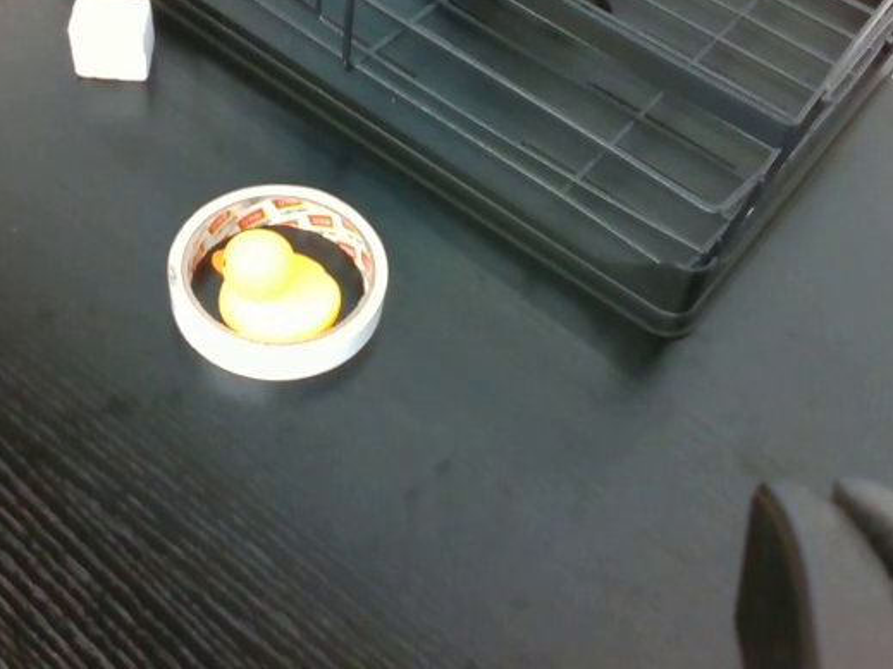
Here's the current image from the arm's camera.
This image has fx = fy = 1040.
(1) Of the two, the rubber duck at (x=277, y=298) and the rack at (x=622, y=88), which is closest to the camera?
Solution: the rubber duck
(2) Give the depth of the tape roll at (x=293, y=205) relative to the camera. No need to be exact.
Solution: 48 cm
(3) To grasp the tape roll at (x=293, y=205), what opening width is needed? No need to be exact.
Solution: 9 cm
